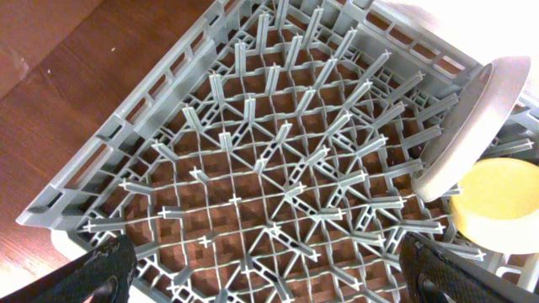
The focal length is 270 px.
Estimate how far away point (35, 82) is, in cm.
40.0
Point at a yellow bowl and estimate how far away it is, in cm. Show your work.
Position in the image: (494, 209)
Edges: (494, 158), (494, 250)
Size in the image = 250 - 158 = 92 px
Actual size ≈ 11.3 cm
Depth = focal length · actual size / size in the image = 270 · 11.3 / 92 = 33.2 cm
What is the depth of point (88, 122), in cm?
39.4
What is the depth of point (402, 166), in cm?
36.7
